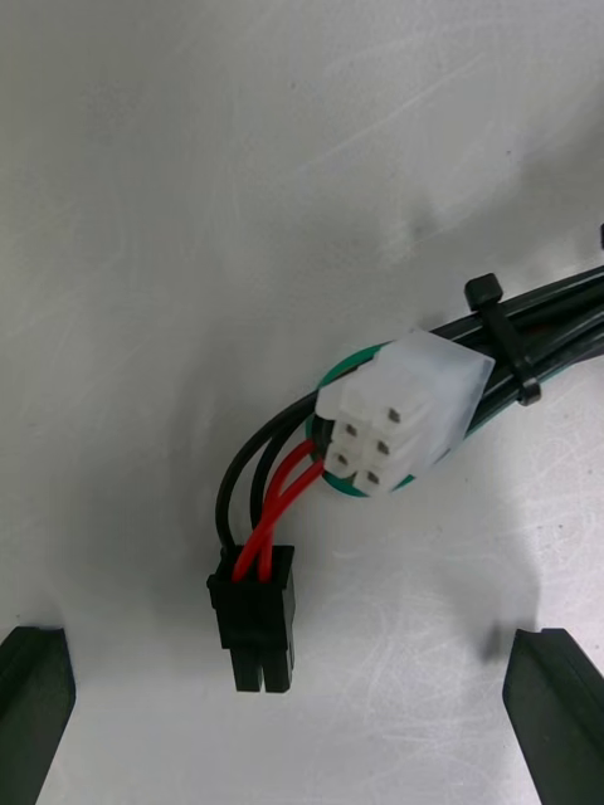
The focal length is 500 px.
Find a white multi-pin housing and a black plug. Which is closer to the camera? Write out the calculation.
White multi-pin housing: pixel (415, 400), depth ≈ 5.3 cm
Black plug: pixel (257, 627), depth ≈ 8.9 cm
Comparison: 5.3 < 8.9
Closer to the camera: white multi-pin housing
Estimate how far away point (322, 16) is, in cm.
7.2
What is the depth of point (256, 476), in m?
0.09
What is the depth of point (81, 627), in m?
0.10
